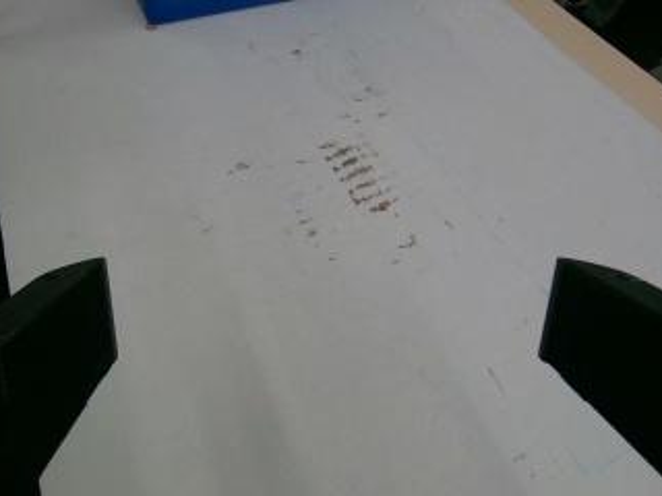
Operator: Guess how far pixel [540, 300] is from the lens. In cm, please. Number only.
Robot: 29.5
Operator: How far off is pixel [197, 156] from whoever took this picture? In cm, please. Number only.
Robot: 32.2
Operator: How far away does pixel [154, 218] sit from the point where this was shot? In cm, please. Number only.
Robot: 28.8
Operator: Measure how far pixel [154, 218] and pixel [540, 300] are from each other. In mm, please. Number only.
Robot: 254
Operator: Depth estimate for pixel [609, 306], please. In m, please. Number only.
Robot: 0.085
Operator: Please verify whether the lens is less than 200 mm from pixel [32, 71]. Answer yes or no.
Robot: No.
